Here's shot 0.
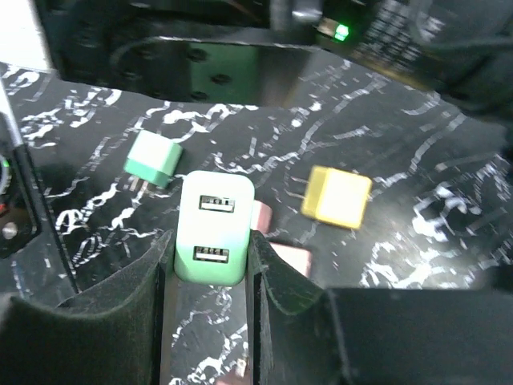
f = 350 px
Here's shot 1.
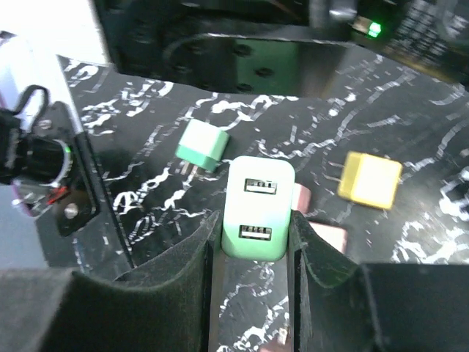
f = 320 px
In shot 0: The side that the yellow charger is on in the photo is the right.
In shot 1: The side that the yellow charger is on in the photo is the right.
